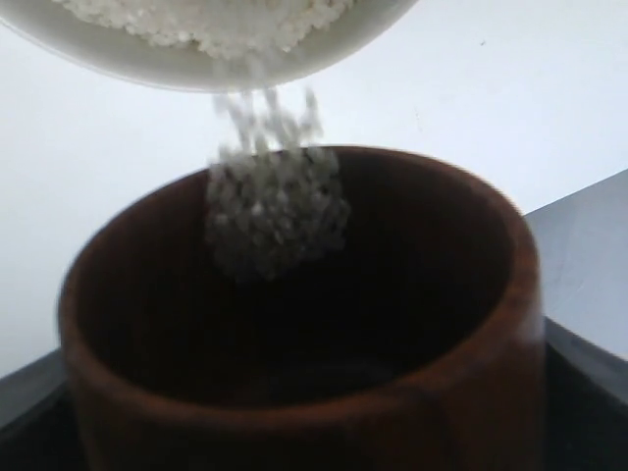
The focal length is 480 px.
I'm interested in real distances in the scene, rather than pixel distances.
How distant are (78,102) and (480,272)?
184 mm

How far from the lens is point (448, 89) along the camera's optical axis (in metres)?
0.250

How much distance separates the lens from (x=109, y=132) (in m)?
0.226

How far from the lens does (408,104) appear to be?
0.829 feet

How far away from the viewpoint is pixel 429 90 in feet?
0.813

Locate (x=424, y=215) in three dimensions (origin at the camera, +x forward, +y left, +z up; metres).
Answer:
(0.101, -0.023, 0.000)

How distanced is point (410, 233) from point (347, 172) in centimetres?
1.9

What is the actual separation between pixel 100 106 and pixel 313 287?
150 millimetres

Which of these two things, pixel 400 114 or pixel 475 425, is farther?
pixel 400 114

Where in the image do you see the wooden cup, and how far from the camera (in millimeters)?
(471, 392), 59 millimeters

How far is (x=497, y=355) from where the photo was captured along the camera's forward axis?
0.061 m

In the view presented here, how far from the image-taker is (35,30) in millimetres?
116

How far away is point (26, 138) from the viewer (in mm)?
218

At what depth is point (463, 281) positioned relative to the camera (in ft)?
0.323

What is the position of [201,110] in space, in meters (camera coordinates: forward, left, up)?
(0.226, 0.052, 0.049)

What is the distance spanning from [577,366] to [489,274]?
2.2cm

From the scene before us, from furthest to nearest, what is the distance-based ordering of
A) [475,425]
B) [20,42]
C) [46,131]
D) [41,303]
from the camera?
[41,303] → [46,131] → [20,42] → [475,425]

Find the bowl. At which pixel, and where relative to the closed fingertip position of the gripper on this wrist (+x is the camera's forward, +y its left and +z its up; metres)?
(118,60), offset (0.007, 0.053, 0.074)

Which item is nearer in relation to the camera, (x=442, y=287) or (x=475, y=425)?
(x=475, y=425)
